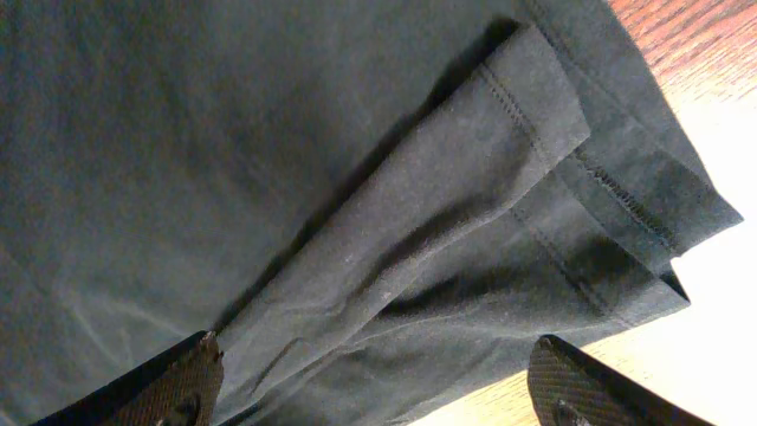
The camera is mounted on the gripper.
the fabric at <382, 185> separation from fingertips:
3.7 in.
